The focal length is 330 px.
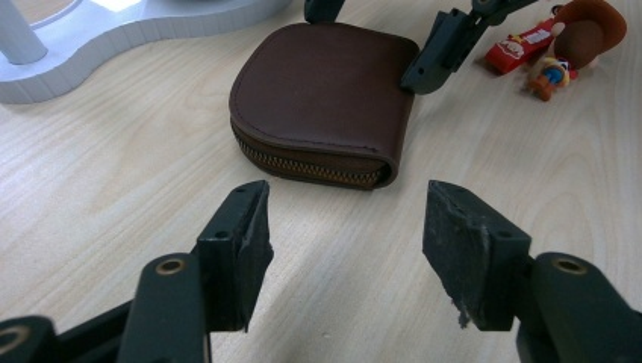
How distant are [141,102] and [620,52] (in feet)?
1.061

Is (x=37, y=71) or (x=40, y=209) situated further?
(x=37, y=71)

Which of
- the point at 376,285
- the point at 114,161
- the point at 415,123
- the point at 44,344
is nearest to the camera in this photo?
the point at 44,344

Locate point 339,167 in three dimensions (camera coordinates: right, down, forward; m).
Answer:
(0.008, -0.006, 0.146)

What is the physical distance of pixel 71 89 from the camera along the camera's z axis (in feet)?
0.636

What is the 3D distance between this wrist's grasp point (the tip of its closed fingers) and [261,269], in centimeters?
4.0

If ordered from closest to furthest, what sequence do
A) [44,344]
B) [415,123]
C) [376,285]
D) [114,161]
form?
[44,344]
[376,285]
[114,161]
[415,123]

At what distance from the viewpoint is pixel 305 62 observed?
175 millimetres

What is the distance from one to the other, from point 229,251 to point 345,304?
0.233 feet

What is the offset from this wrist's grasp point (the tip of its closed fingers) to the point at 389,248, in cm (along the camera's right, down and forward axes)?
(2.0, 2.1, 2.6)

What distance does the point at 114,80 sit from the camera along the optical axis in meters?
0.201

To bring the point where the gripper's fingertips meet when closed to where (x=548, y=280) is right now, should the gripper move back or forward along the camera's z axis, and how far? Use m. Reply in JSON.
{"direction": "back", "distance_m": 0.054}

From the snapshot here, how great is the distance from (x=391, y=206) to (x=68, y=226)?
143mm

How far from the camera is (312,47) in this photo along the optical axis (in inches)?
7.20

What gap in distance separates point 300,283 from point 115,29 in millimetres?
202

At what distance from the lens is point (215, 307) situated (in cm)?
7.2

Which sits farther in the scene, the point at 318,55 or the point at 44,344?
the point at 318,55

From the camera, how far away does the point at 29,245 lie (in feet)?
0.444

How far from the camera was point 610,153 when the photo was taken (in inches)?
6.92

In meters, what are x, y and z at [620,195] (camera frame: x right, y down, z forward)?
(0.146, 0.007, 0.159)

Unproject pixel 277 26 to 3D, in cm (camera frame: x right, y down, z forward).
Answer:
(-3.2, -11.5, 24.3)

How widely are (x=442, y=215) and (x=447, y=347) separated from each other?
0.201 ft

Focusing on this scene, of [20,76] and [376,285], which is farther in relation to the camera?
[20,76]

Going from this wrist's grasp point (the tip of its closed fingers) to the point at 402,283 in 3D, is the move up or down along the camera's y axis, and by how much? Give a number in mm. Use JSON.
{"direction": "down", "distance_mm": 33}

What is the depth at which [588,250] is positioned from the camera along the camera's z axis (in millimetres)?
142

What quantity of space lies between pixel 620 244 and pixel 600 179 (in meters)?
0.037

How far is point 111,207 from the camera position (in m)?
0.148
